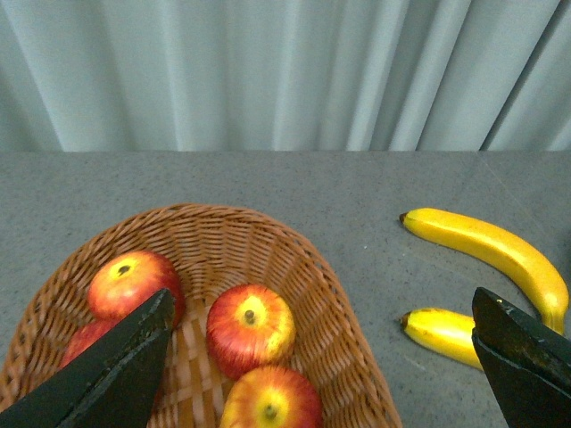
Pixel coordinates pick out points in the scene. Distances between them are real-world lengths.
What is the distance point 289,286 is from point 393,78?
1.205ft

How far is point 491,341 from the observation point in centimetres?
8.9

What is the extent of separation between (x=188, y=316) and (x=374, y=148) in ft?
1.362

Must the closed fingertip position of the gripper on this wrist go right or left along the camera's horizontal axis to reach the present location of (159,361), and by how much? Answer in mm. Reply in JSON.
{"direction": "left", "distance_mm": 41}

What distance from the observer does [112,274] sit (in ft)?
0.869

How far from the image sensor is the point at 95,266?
299mm

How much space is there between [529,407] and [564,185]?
61.3 cm

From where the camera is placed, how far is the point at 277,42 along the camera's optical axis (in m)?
0.446

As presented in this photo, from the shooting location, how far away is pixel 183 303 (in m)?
0.301

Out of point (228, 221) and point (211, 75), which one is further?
point (211, 75)

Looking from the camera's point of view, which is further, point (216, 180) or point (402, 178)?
point (402, 178)

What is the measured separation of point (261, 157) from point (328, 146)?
0.122 metres

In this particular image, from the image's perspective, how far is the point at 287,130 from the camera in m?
0.527

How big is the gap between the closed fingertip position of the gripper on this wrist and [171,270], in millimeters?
210

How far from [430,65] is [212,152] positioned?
1.086ft

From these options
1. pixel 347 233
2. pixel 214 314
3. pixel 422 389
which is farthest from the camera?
pixel 347 233

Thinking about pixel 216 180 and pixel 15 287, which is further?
pixel 216 180

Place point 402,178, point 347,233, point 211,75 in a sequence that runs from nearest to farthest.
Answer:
point 347,233, point 211,75, point 402,178

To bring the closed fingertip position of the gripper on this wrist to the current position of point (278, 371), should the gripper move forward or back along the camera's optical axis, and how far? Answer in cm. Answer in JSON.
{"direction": "forward", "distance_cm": 13.2}

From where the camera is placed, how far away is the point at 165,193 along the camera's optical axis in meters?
0.452

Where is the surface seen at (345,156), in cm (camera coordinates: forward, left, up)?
(55.4, -9.4, 9.8)

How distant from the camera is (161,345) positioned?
9.2 centimetres

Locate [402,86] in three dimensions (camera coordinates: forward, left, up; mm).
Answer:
(530, -176, 199)

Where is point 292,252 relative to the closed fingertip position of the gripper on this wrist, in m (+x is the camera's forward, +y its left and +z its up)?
(0.222, 0.003, -0.009)

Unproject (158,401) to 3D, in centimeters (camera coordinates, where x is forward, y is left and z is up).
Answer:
(26.8, 9.6, -13.8)

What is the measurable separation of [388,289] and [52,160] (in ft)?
1.538

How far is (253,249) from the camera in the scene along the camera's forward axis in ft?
1.128
